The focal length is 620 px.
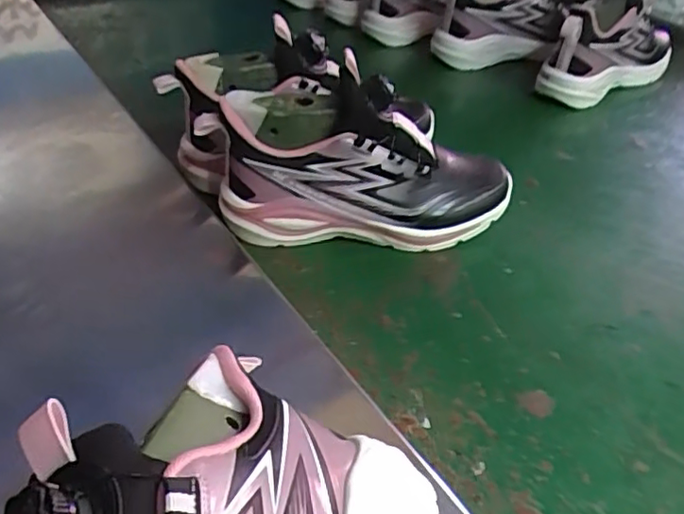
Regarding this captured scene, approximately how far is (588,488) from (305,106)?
0.328 metres

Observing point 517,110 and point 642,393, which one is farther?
point 517,110

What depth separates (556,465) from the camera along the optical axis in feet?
1.267

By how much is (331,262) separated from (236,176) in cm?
10.7

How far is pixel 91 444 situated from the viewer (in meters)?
0.202

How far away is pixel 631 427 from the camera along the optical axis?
1.321 feet

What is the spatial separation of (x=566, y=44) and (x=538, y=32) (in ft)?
0.532

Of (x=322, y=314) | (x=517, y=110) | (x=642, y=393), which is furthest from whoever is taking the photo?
(x=517, y=110)

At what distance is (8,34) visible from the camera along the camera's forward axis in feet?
3.455

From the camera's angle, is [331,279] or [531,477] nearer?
[531,477]

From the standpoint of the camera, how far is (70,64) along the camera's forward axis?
0.768m

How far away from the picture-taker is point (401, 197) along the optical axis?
504 millimetres

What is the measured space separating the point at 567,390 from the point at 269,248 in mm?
264

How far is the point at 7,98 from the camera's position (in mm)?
920

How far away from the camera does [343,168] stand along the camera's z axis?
49.0cm

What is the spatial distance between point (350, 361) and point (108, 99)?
0.447 m

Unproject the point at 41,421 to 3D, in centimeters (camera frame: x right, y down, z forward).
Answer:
(-9.9, 5.4, 20.4)

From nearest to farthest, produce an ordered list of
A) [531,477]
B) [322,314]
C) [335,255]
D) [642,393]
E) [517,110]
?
1. [531,477]
2. [642,393]
3. [322,314]
4. [335,255]
5. [517,110]

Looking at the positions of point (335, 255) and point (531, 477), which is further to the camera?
point (335, 255)

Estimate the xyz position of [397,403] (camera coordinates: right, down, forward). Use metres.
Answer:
(0.037, 0.100, 0.418)

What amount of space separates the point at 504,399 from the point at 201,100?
13.85 inches

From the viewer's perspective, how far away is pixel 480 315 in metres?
0.477

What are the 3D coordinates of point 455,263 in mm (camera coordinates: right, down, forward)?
(97, 5, 527)
